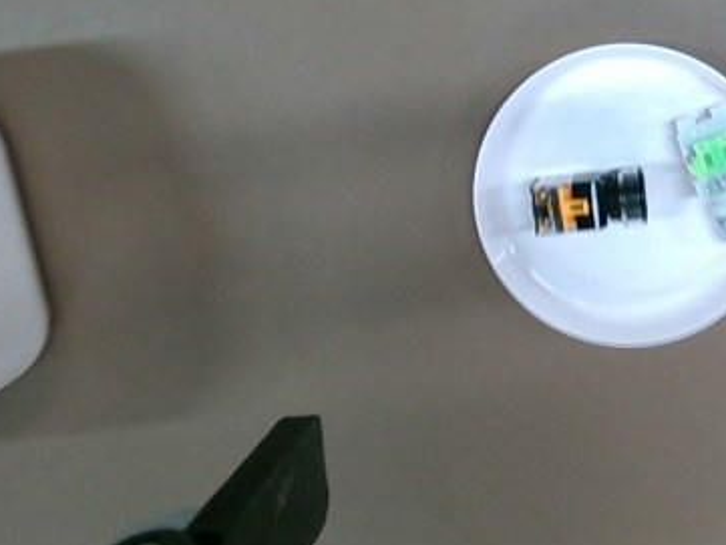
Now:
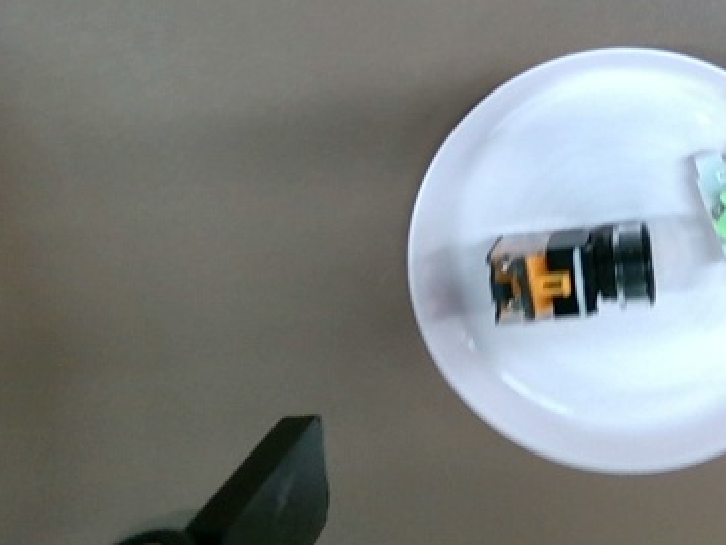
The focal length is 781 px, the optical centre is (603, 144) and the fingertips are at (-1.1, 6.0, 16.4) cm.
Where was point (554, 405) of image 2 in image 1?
[576, 298]
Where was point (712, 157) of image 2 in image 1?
[688, 121]
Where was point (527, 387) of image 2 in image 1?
[557, 284]
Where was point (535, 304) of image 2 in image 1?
[564, 221]
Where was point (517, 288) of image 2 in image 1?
[551, 210]
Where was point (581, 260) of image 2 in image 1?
[596, 190]
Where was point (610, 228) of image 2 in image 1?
[616, 171]
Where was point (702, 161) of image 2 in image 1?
[681, 123]
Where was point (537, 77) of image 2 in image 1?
[564, 64]
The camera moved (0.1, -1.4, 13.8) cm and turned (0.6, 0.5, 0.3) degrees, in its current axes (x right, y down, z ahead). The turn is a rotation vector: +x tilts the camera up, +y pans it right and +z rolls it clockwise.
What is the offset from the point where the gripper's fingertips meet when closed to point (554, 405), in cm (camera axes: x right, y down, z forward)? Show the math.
Match in image 1: (576, 298)
Lens distortion: small
With the camera's turn undone = (576, 298) rotated by (-0.6, -0.5, -0.3) degrees = (570, 307)
Disparity in y = 307 - 405 = -98 px
Pixels from centre = 307 - 144 = 163 px
Depth = (focal length * move down - pixels from centre * move ahead) / disparity = (781 * (-1.4) - 163 * 13.8) / (-98) = (-1093.4 - 2249.4) / (-98) = -3342.8 / (-98) = 34.1 cm
Right of the camera = (x - centre x) * depth / focal length = (554 - 603) * 34.1 / 781 = -2.1 cm
Down from the camera = (y - centre y) * depth / focal length = (405 - 144) * 34.1 / 781 = 11.4 cm
Offset = (right, down, depth) - fingertips = (-2.1, 11.4, 34.1) - (-1.1, 6.0, 16.4) = (-1.0, 5.4, 17.7) cm
If I closed now, would that point be between the fingertips? no
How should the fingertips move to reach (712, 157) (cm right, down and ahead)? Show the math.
Match in image 1: (688, 121)
Lens distortion: small
With the camera's turn undone = (688, 121) rotated by (-0.6, -0.5, -0.3) degrees = (681, 129)
Disparity in x = 681 - 712 = -31 px
Pixels from centre = 681 - 603 = 78 px
Depth = (focal length * move right - pixels from centre * move ahead) / disparity = (781 * 0.1 - 78 * 13.8) / (-31) = (78.1 - 1076.4) / (-31) = -998.3 / (-31) = 32.2 cm
Right of the camera = (x - centre x) * depth / focal length = (712 - 603) * 32.2 / 781 = 4.5 cm
Down from the camera = (y - centre y) * depth / focal length = (157 - 144) * 32.2 / 781 = 0.5 cm
Offset = (right, down, depth) - fingertips = (4.5, 0.5, 32.2) - (-1.1, 6.0, 16.4) = (5.6, -5.5, 15.8) cm
If I closed now, would that point be between the fingertips? no
